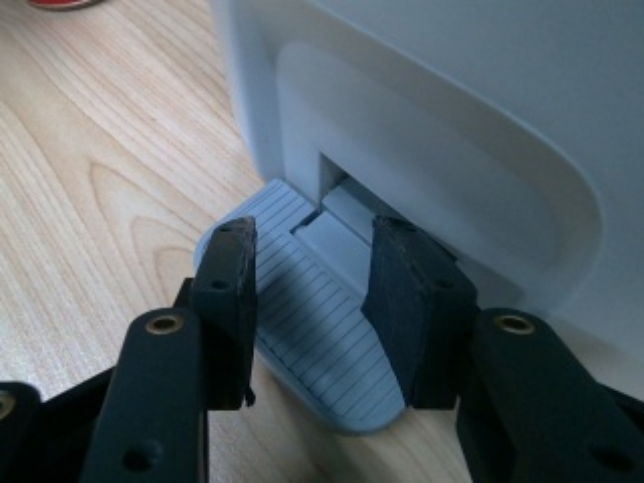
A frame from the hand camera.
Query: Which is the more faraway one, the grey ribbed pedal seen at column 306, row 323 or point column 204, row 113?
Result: Point column 204, row 113.
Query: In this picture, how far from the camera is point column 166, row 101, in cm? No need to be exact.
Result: 17 cm.
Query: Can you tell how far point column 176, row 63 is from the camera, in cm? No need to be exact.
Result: 18 cm.
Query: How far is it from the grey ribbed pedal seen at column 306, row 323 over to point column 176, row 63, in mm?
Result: 138 mm.
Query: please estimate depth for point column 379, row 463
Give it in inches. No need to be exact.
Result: 4 in.
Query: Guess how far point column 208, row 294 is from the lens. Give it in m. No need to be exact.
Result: 0.07 m.
